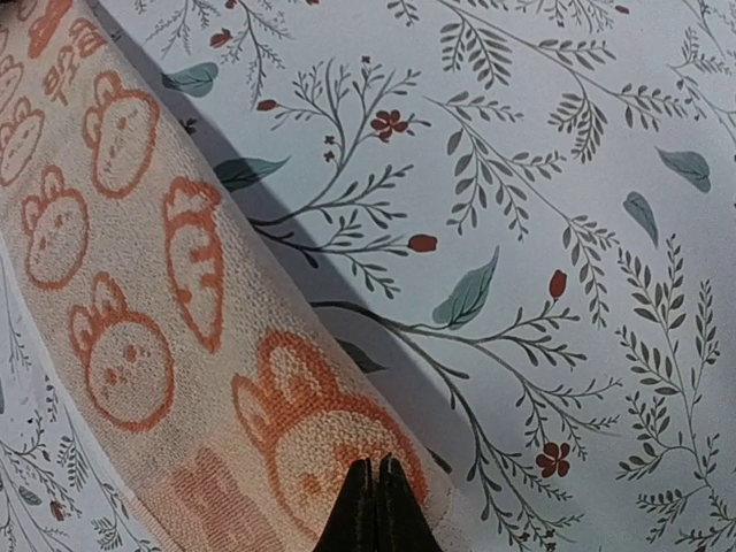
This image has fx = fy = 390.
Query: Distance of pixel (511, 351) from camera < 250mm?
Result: yes
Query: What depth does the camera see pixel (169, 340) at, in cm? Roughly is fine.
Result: Close to 13cm.
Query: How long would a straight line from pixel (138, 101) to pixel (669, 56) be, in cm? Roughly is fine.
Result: Approximately 25cm.
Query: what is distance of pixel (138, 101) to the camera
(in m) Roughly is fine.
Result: It's about 0.14m away.
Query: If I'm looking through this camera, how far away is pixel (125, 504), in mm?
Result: Somewhere near 131mm.
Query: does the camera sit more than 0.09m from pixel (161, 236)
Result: yes
